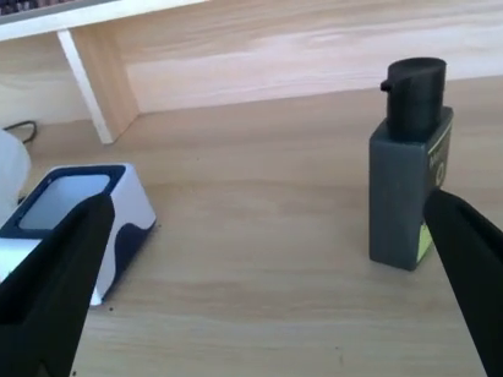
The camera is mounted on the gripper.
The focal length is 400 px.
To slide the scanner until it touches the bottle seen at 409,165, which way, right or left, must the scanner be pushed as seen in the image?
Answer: right
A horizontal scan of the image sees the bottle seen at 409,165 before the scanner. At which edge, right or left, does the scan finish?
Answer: left
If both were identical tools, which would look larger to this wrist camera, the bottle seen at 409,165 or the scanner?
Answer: the scanner
